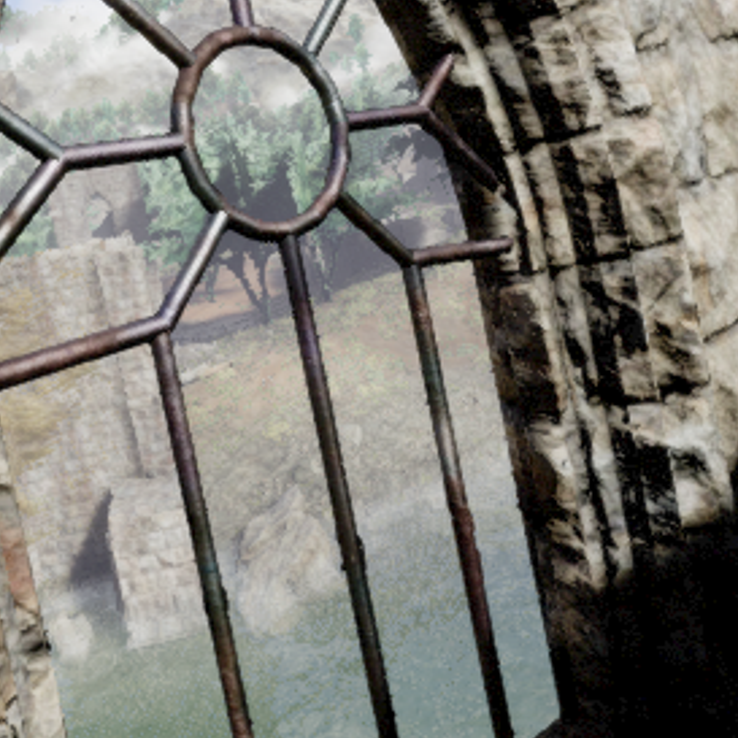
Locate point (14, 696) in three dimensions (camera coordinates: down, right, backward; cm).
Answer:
(49, -54, -131)

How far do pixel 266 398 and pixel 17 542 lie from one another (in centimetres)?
3039

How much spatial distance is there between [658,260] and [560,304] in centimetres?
27

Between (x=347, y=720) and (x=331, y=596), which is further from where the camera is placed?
(x=331, y=596)

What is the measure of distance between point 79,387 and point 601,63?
2423 centimetres

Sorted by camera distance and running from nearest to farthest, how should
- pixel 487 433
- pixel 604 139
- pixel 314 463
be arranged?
pixel 604 139 → pixel 314 463 → pixel 487 433

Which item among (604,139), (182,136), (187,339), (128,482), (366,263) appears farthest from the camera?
(366,263)

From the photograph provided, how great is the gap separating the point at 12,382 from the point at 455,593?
69.6 ft

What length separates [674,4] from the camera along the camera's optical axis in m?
2.57

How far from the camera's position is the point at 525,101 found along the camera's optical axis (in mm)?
2270

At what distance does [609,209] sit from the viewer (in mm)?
2325

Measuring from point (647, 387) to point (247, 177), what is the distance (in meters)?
37.8

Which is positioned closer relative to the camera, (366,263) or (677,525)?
(677,525)

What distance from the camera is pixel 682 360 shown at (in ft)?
8.04

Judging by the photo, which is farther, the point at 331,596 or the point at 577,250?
the point at 331,596

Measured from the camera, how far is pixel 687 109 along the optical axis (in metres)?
2.61

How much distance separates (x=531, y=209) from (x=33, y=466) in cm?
2466

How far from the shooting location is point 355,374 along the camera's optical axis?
32.7m

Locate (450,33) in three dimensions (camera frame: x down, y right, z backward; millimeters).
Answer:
(-857, 200, -2184)

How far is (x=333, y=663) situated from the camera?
798 inches

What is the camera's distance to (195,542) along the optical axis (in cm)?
173

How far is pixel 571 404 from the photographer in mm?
2486

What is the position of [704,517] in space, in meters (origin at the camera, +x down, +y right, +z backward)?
(0.37, 0.85, -2.52)
